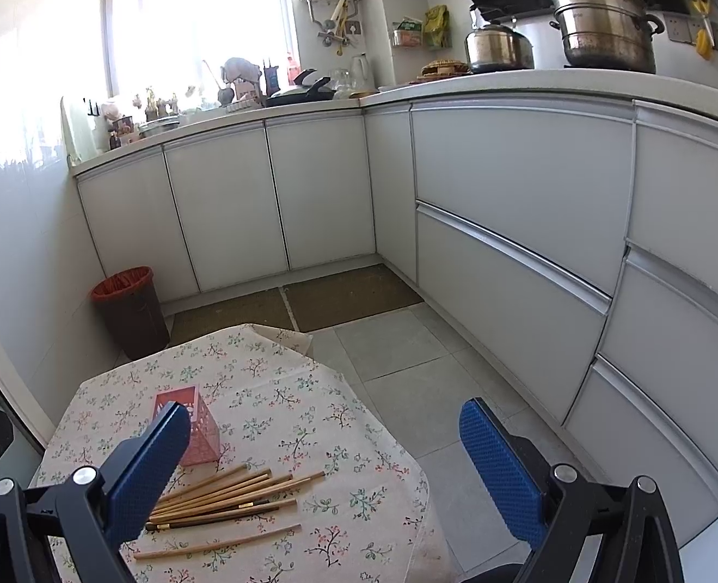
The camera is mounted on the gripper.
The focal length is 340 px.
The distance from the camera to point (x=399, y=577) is 272mm.
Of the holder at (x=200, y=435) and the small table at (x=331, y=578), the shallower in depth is the small table.
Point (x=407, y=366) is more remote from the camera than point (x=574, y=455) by 362mm.
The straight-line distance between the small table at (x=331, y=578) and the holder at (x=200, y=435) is 263mm.
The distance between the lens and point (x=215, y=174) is 1153mm.
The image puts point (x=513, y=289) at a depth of 727mm.
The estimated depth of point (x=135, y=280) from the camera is 1124mm.
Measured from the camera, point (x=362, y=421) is 509mm away.
